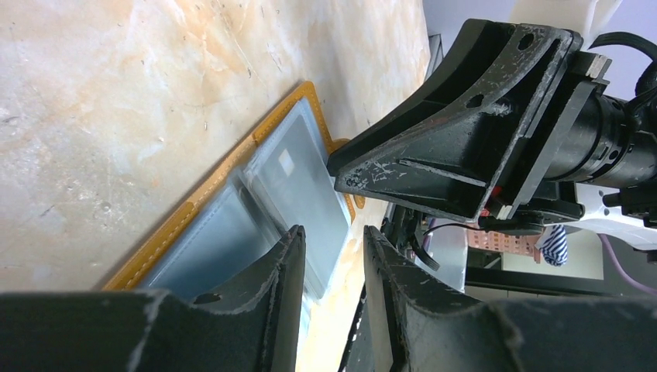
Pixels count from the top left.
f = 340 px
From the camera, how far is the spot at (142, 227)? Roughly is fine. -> 105 millimetres, roughly.
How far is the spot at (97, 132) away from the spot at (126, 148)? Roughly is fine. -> Around 9 millimetres.
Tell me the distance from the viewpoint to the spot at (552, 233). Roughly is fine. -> Approximately 731 millimetres.
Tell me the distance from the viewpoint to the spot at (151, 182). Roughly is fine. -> The depth is 107 millimetres.
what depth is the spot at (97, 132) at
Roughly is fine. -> The depth is 93 millimetres.
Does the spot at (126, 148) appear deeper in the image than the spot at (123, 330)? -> Yes.
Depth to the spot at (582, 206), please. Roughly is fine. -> The camera is 304 millimetres from the spot at (582, 206).
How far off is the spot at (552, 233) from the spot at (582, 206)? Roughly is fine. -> Roughly 504 millimetres.
